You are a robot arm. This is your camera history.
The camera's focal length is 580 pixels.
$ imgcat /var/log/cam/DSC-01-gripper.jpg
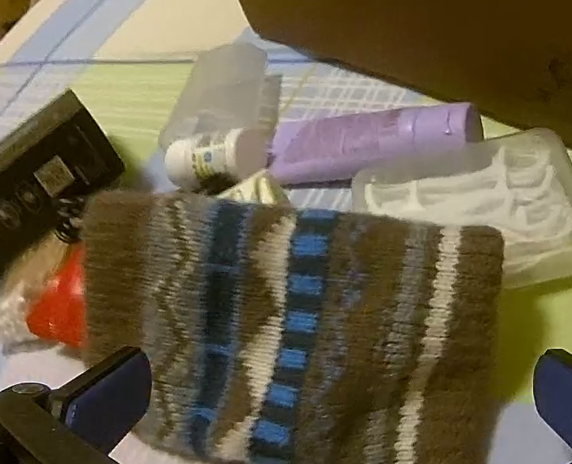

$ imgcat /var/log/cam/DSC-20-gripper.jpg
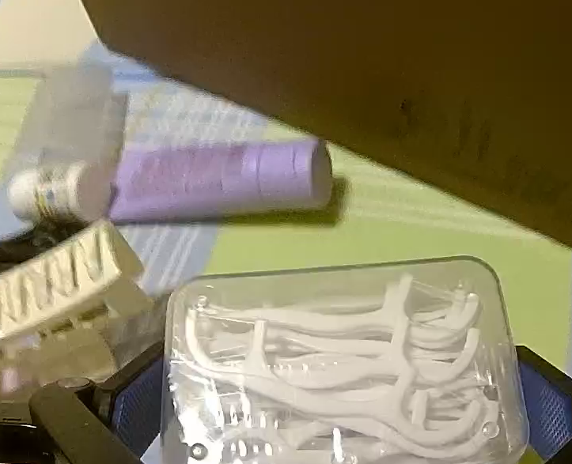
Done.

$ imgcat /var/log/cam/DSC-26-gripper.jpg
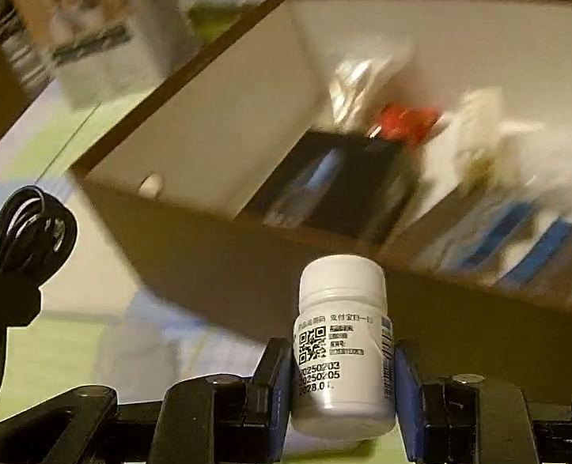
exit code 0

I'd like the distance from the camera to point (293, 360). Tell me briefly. Looks like 13.8cm.
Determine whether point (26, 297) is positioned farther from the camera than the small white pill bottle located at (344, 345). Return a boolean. true
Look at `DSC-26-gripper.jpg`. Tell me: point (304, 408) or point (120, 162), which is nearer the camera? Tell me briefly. Point (304, 408), by the look of it.
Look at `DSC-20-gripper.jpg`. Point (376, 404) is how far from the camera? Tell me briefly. Its depth is about 11.3cm.
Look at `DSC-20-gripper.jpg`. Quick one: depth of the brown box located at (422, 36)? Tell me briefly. The camera is 18.0cm from the brown box located at (422, 36).
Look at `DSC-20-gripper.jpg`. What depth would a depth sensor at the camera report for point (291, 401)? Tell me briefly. I'd estimate 11.6cm.
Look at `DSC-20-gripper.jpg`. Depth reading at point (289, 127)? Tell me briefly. Looks like 28.4cm.
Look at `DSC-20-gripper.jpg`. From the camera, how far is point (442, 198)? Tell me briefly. I'd estimate 24.2cm.
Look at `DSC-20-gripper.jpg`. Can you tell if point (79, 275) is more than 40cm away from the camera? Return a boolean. false
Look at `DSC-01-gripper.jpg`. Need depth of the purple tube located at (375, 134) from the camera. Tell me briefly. Approximately 25.2cm.
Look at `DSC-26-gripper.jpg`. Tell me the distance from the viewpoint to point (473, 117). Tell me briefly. It's 37.8cm away.
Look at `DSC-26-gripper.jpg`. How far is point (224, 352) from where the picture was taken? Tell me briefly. I'd estimate 36.8cm.
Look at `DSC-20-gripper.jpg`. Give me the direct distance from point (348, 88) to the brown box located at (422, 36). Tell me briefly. I get 5.2cm.
